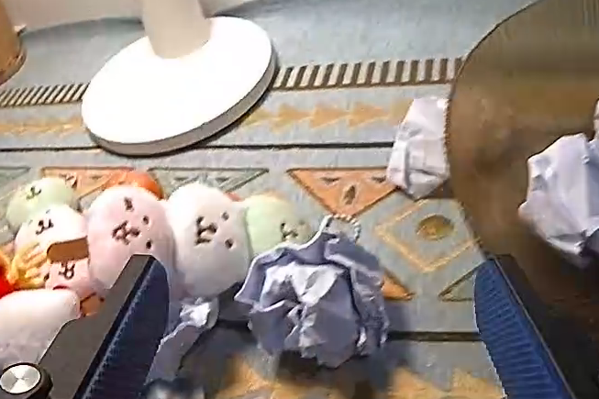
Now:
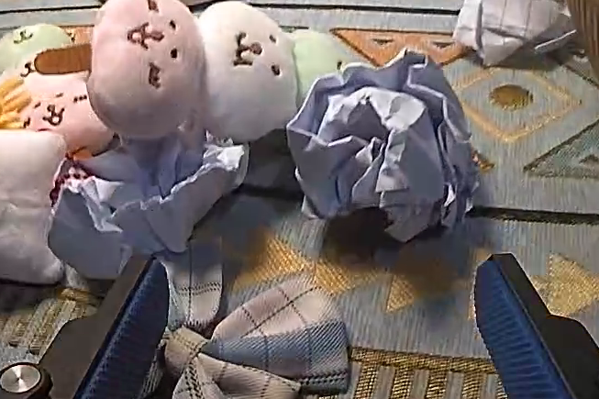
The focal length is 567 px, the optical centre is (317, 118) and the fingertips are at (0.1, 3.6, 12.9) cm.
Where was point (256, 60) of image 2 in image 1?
[213, 237]
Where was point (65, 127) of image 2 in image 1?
[77, 282]
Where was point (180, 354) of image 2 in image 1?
out of view
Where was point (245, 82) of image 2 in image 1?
[205, 257]
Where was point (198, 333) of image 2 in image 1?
out of view
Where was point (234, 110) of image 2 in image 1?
[199, 278]
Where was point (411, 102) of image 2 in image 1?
[325, 274]
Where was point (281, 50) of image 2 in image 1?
[233, 225]
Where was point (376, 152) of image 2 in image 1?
[299, 315]
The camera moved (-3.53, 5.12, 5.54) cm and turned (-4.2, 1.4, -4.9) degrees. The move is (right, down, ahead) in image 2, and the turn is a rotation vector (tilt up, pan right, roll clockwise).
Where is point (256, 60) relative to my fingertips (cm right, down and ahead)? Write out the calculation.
Same point in image 1: (213, 237)
Lens distortion: small
With the camera's turn undone = (213, 237) rotated by (4.2, -1.4, 4.9) degrees = (192, 185)
Parallax in y = 185 - 60 = 125 px
Pixels from centre = 185 - 118 = 67 px
Depth = (focal length · move down - pixels from centre · move ahead) / parallax = (567 · 5.12 - 67 · 5.54) / 125 = (2903.04 - 371.18) / 125 = 2531.86 / 125 = 20.3 cm
Right of the camera = (x - centre x) · depth / focal length = (256 - 317) · 20.3 / 567 = -2.2 cm
Down from the camera = (y - centre y) · depth / focal length = (60 - 118) · 20.3 / 567 = -2.1 cm
Offset = (right, down, depth) - fingertips = (-2.2, -2.1, 20.3) - (0.1, 3.6, 12.9) = (-2.3, -5.7, 7.4) cm
Between the fingers? no
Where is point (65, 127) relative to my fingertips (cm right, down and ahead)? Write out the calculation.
Same point in image 1: (77, 282)
Lens distortion: too large to triangulate
Depth by eye ≈ 22.2 cm
Right of the camera ≈ -10.6 cm
Down from the camera ≈ 0.4 cm
Offset = (right, down, depth) - fingertips = (-10.6, 0.4, 22.2) - (0.1, 3.6, 12.9) = (-10.7, -3.2, 9.3) cm
Between the fingers? no
